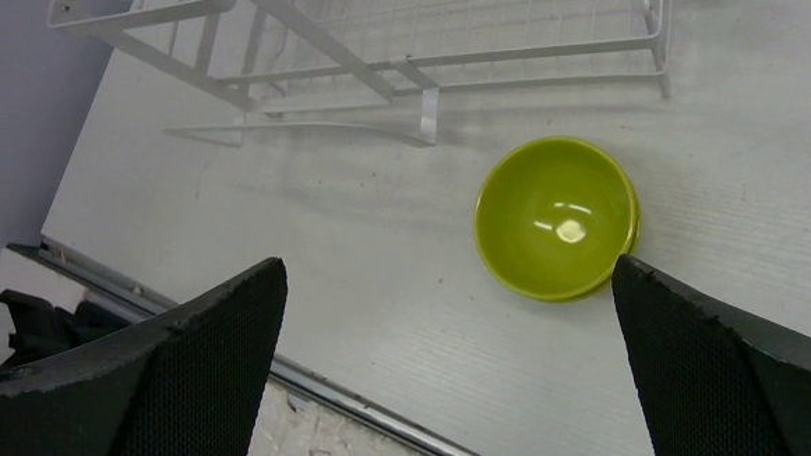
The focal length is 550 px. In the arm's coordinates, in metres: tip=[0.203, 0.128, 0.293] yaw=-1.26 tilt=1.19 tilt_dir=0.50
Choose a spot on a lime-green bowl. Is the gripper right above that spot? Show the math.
Lime-green bowl: pixel (557, 209)
Spot straight below the gripper: (622, 307)
Error right in the picture ~ -0.037 m
Error up in the picture ~ 0.071 m
Picture right, in the arm's axes = (cos(yaw), sin(yaw)) = (cos(-1.26), sin(-1.26)) = (0.306, -0.952)
Picture up, in the arm's axes = (-sin(yaw), cos(yaw)) = (0.952, 0.306)
Move = error right * picture right + error up * picture up = -0.037 * (0.306, -0.952) + 0.071 * (0.952, 0.306) = (0.056, 0.057) m
Target = tip + move = (0.203, 0.128) + (0.056, 0.057) = (0.259, 0.185) m
Length of the move = sqrt(0.056**2 + 0.057**2) = 0.080 m
Lined up (within 0.02 m)? 0.080 >= 0.02, so no
